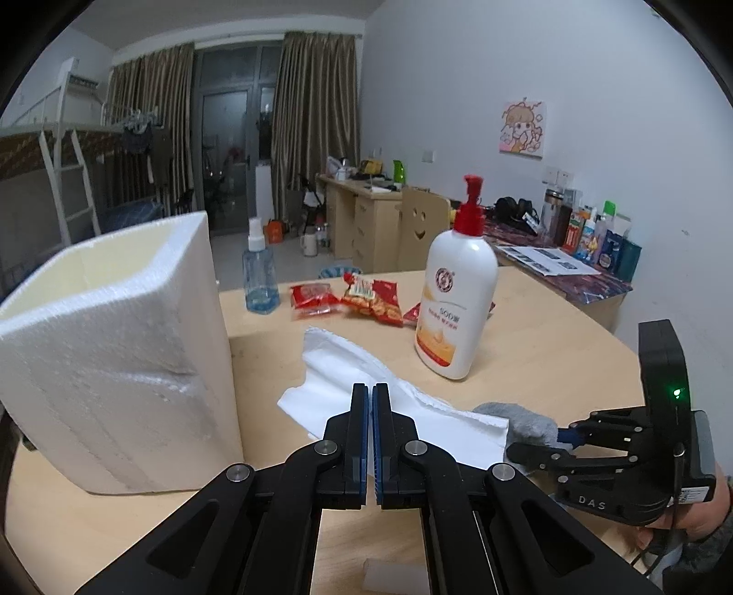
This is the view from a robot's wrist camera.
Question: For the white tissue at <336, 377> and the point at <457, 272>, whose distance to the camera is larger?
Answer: The point at <457, 272>

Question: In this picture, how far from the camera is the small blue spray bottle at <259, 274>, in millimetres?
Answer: About 345mm

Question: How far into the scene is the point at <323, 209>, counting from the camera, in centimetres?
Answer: About 273.2cm

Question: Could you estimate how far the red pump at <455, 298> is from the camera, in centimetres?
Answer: About 24.0cm

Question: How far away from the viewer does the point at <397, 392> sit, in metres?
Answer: About 0.128m

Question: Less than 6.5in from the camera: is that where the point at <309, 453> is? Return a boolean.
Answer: True

